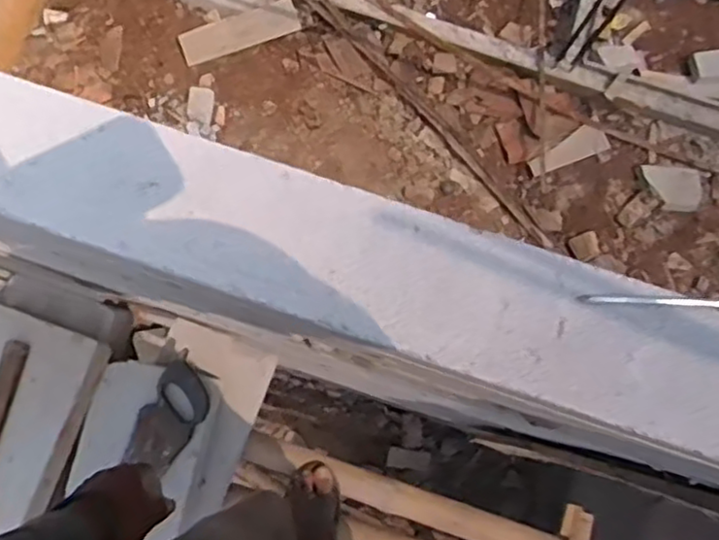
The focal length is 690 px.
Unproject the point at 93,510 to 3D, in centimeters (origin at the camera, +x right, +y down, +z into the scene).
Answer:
(-21.1, 19.0, 54.3)

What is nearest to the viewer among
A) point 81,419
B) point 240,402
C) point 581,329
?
point 581,329

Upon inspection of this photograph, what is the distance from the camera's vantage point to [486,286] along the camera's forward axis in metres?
0.351

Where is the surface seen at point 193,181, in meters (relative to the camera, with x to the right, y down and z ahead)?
(-0.086, -0.046, 0.358)

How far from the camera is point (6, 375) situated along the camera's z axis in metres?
1.087

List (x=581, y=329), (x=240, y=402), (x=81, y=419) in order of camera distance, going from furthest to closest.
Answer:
(x=240, y=402)
(x=81, y=419)
(x=581, y=329)

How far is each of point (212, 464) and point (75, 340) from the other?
0.336m

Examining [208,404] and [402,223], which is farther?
[208,404]

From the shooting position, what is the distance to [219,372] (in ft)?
4.096

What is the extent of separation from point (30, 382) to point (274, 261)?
907mm

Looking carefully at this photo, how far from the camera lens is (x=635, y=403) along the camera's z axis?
1.130 feet

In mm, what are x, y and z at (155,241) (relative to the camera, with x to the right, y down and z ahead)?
(-105, -15, 353)

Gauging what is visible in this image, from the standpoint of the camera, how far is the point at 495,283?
0.351 metres

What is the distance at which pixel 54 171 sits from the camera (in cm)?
35.9

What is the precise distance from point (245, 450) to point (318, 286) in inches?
40.58

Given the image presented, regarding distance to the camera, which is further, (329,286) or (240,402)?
(240,402)

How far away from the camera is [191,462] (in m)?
1.164

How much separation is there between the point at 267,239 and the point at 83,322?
93.4 centimetres

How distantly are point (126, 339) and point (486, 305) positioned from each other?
97.6 centimetres

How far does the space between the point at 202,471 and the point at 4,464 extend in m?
0.316

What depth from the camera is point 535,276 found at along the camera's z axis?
0.352 m

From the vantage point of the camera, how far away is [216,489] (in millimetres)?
1266
